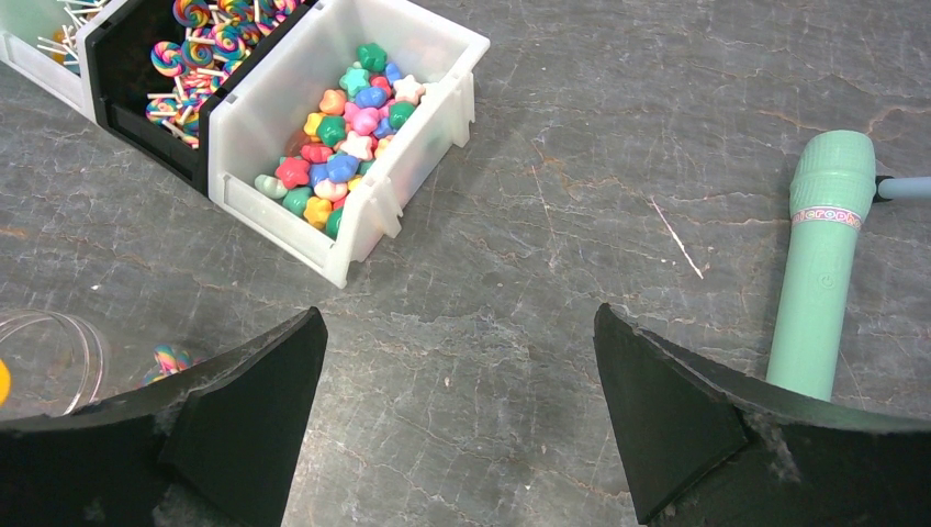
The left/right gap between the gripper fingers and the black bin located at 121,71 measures 25 centimetres to the left.
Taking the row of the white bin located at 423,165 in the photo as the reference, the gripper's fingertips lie below it.
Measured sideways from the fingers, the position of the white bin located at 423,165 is 3 centimetres to the left.
